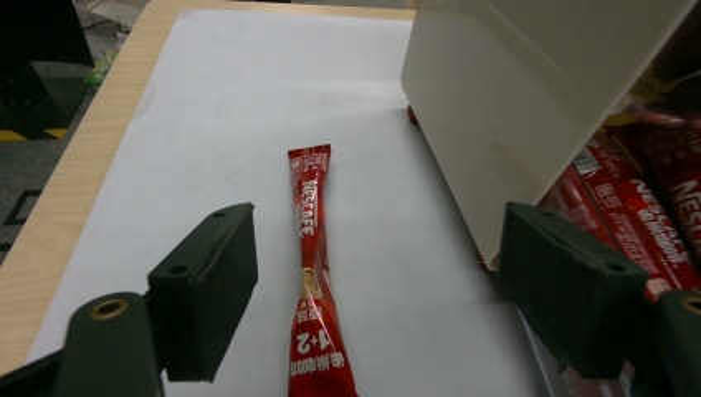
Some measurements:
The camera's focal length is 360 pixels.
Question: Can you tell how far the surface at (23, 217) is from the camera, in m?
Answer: About 0.91 metres.

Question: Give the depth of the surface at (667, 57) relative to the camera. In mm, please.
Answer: About 100 millimetres.

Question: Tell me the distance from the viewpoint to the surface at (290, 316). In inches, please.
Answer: About 6 inches.

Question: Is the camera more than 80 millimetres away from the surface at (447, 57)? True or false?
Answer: True.

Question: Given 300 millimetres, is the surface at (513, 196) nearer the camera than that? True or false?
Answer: True.

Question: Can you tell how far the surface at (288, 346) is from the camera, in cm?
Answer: About 15 centimetres.

